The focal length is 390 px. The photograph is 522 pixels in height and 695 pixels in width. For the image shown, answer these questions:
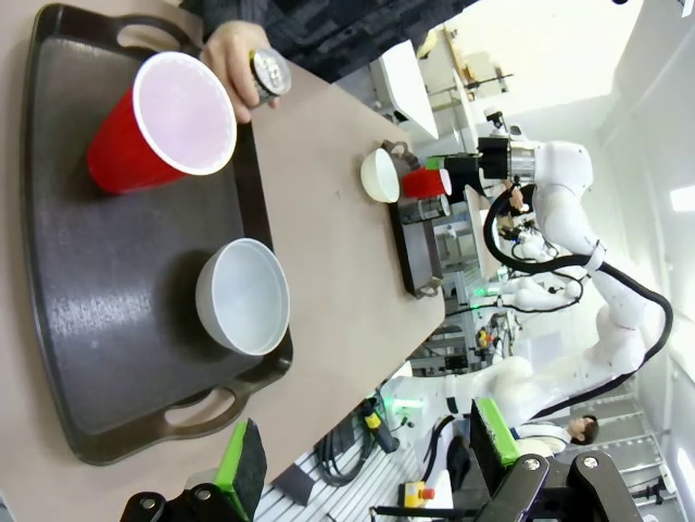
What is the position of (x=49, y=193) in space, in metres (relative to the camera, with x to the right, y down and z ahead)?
(-0.233, -0.061, 0.253)

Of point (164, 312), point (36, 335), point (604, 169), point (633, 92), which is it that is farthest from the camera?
point (604, 169)

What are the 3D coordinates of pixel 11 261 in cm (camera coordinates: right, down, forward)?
(-24.2, -0.6, 21.9)

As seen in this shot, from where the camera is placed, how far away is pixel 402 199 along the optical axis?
0.979m

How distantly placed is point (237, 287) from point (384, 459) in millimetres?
836

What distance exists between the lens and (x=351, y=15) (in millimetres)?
587

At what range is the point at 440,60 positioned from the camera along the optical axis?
4.619m

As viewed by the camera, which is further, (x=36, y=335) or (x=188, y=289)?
(x=188, y=289)

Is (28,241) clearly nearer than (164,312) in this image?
Yes

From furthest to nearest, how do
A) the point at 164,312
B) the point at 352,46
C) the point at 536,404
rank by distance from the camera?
the point at 536,404
the point at 352,46
the point at 164,312

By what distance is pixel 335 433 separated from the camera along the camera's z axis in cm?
83.0

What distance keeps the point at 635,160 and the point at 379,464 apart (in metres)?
4.500

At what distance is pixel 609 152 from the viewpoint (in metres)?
4.120

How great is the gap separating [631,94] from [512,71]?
1.624 m

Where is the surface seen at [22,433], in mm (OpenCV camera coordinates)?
(-232, 120, 203)

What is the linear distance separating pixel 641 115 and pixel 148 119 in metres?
4.729

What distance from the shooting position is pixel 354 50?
678 mm

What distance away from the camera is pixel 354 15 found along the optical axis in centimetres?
58.7

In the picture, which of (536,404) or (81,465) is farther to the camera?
(536,404)

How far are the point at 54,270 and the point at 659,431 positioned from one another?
5365mm

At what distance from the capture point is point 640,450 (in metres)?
3.392

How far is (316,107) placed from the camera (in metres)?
0.717

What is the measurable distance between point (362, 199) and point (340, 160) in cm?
10.1
